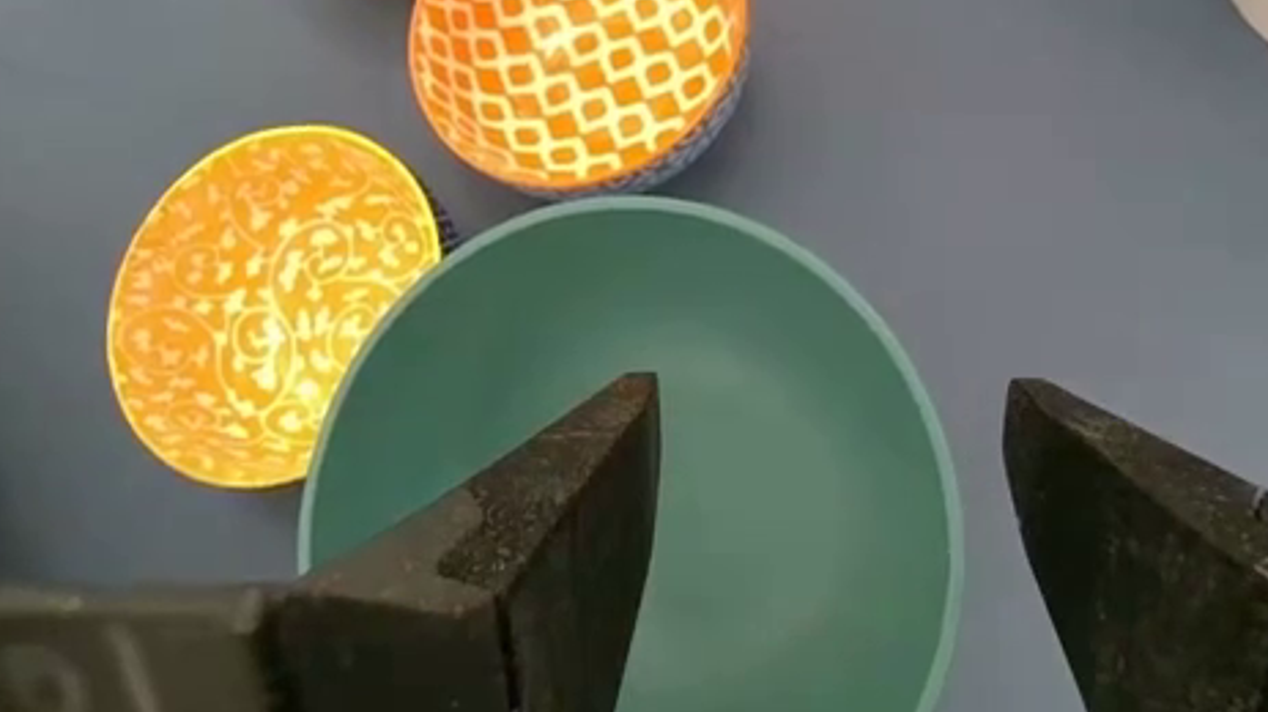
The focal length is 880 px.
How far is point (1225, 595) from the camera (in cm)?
6.3
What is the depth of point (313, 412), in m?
0.319
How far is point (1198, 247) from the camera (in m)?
0.306
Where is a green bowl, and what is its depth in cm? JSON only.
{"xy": [790, 655], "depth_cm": 22.6}
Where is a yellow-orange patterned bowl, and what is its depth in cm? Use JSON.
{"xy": [291, 234], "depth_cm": 33.1}
